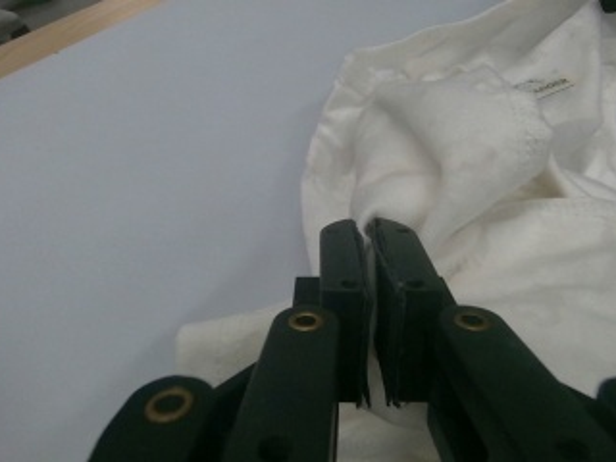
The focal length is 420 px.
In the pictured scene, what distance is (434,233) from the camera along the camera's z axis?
0.132 metres

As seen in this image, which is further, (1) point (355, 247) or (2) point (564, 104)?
(2) point (564, 104)

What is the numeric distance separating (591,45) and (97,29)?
0.376m

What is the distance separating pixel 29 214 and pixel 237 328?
13.6 centimetres

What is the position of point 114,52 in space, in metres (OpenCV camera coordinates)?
(-0.139, -0.128, 0.302)

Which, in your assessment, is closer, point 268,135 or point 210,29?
point 268,135

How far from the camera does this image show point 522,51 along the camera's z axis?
24.1 centimetres

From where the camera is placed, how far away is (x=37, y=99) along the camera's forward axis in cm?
27.7

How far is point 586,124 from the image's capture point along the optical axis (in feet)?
0.672

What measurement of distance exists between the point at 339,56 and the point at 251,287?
0.174 meters

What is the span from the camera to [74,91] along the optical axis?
0.278 meters

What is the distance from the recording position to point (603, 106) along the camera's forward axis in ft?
0.705

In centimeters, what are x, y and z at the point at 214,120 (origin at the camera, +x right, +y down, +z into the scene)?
(-5.5, -6.6, 24.8)

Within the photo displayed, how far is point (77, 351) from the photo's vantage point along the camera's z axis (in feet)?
0.564

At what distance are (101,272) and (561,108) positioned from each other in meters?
0.244

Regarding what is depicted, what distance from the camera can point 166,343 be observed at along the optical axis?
0.560 ft

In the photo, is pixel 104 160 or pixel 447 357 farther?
pixel 104 160
